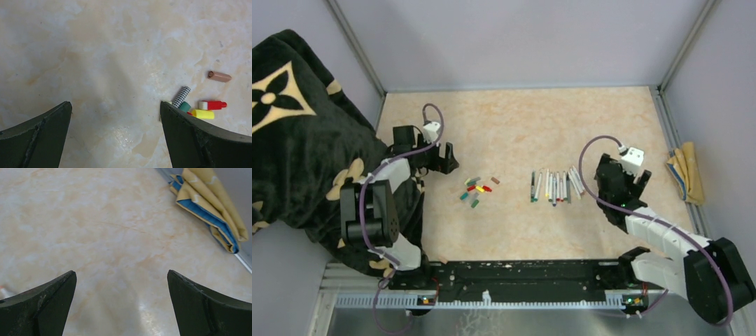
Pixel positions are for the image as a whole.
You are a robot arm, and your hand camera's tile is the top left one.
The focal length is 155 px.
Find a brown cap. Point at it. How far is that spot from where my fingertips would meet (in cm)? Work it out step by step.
Where the fingertips would meet: pixel (115, 105), depth: about 14.9 cm
Brown cap: pixel (219, 76), depth: about 22.0 cm
Forward = object depth - fingertip depth = 22.0 - 14.9 = 7.1 cm
Right of the fingertips: about 15.0 cm
Down from the fingertips: about -3.3 cm
Straight-line distance = sqrt(forward^2 + right^2 + down^2) = sqrt(7.1^2 + 15.0^2 + (-3.3)^2) = 16.9 cm
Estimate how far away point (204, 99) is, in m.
0.227
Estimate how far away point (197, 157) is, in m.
0.082
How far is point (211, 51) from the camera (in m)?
0.229
